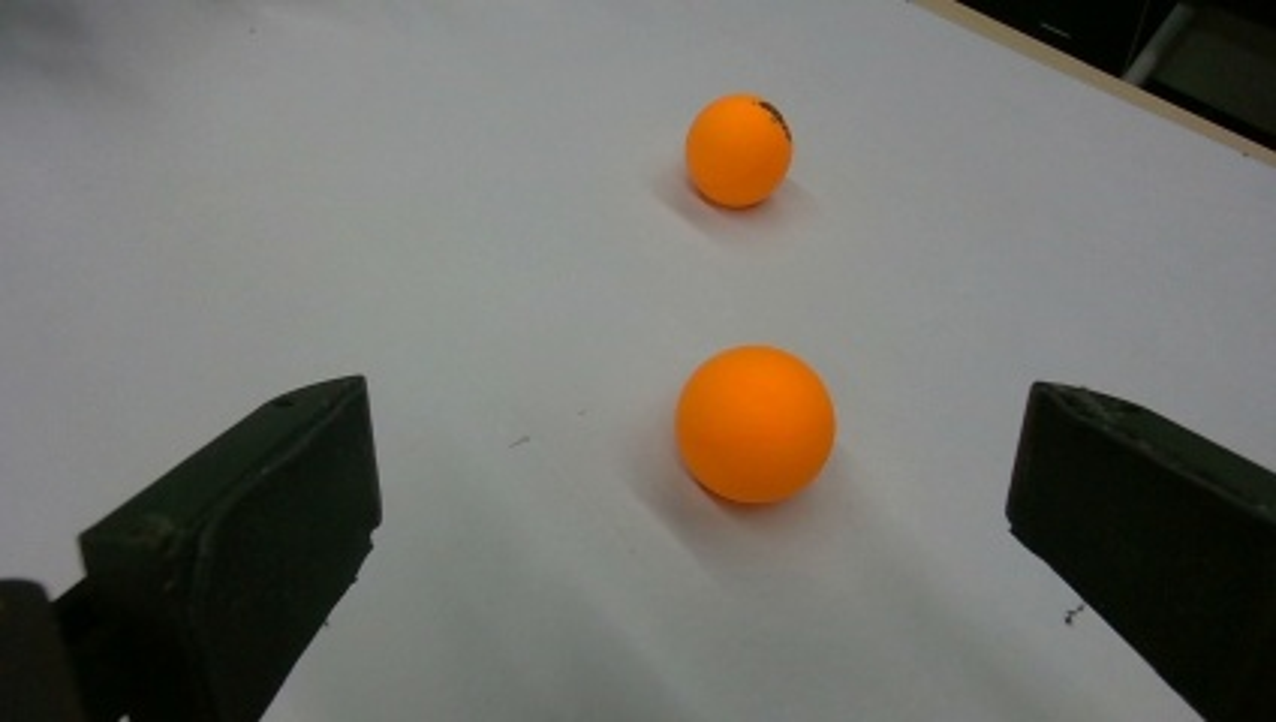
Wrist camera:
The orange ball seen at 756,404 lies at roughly 0.15m from the camera.
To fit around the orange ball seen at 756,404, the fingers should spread 0.04m.
